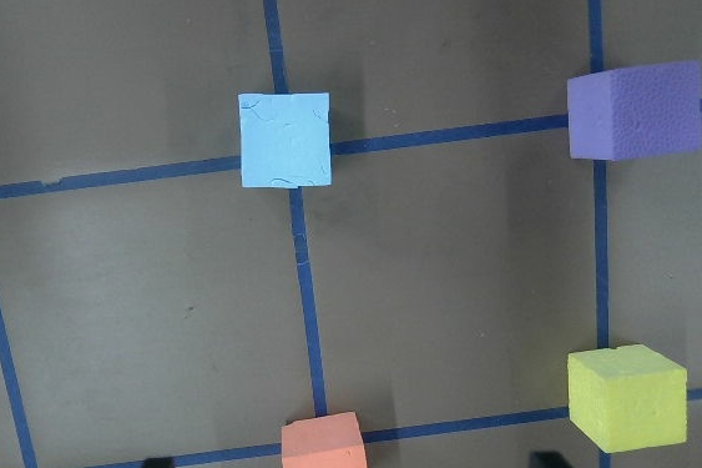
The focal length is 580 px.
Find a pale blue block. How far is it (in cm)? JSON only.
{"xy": [284, 126], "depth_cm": 37.9}
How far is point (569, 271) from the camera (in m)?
0.46
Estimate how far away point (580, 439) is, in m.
0.49
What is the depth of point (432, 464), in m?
0.49
